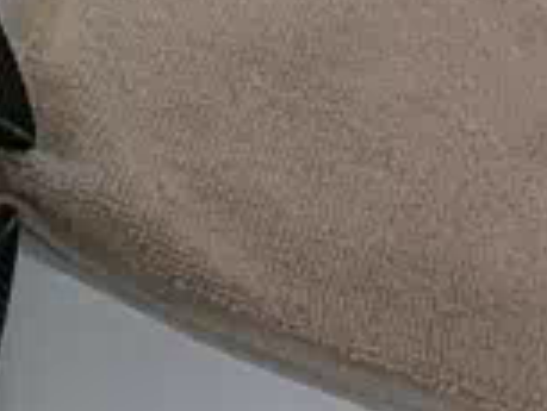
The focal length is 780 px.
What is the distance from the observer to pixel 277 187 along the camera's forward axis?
0.239 m

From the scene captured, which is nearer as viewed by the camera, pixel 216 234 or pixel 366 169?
pixel 216 234

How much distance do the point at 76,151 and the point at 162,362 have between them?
0.064 meters

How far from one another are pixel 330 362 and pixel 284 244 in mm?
37

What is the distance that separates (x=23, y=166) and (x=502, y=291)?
154mm

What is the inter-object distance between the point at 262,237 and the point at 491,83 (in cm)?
11.9

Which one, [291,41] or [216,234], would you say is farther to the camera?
[291,41]

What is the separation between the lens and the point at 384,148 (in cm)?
26.0

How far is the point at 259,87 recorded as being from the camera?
9.91 inches

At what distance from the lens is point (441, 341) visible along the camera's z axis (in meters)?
0.238

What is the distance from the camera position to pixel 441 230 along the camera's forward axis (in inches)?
10.00

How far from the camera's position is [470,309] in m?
0.247

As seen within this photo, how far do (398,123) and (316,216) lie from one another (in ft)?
0.169

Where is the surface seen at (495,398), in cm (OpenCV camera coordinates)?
(6.9, 6.0, 23.6)

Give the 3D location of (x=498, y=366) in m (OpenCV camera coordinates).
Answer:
(0.071, 0.051, 0.242)

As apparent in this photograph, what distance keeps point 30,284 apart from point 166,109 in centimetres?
6.7

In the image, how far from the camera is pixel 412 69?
279 mm

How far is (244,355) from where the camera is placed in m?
0.216

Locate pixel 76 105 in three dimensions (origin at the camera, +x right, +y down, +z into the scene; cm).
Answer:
(-5.6, -2.9, 22.5)

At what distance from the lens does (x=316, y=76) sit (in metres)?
0.262
